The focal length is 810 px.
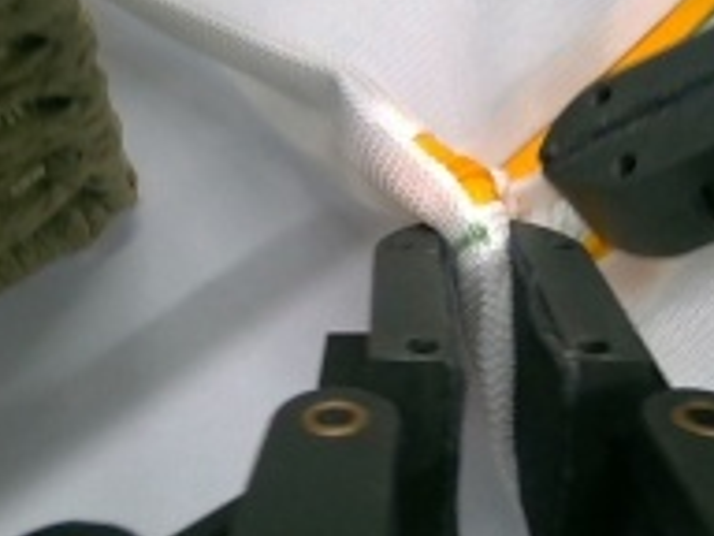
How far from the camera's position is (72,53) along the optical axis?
0.295 feet

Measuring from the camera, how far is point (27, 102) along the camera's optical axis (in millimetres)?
93

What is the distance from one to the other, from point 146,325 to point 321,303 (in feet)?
0.086

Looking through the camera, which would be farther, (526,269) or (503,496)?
(503,496)

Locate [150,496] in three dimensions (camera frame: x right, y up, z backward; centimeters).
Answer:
(-2.8, -3.1, -11.2)

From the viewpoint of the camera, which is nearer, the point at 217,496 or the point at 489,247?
the point at 489,247

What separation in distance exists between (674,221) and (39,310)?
3.58 inches

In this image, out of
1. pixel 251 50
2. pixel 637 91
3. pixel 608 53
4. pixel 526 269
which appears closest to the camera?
pixel 526 269

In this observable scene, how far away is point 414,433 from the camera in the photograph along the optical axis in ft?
0.211

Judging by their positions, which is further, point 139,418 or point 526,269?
point 139,418

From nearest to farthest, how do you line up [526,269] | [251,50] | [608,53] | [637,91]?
[526,269]
[637,91]
[251,50]
[608,53]

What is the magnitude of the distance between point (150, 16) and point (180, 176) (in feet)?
0.094

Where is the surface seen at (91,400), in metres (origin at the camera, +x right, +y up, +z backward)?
(-0.037, -0.019, -0.116)

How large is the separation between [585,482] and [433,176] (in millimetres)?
41

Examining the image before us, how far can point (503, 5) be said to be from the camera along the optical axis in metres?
0.150

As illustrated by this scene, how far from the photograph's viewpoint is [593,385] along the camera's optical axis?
0.205 ft

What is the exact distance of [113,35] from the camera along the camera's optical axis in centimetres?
14.0

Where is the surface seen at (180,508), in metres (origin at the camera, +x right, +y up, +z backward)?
(-0.024, -0.033, -0.112)

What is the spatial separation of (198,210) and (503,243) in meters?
0.058

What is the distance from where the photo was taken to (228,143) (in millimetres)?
135

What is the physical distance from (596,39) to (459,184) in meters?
0.071

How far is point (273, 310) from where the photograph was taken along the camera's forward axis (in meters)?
0.125

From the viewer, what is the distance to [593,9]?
0.495ft
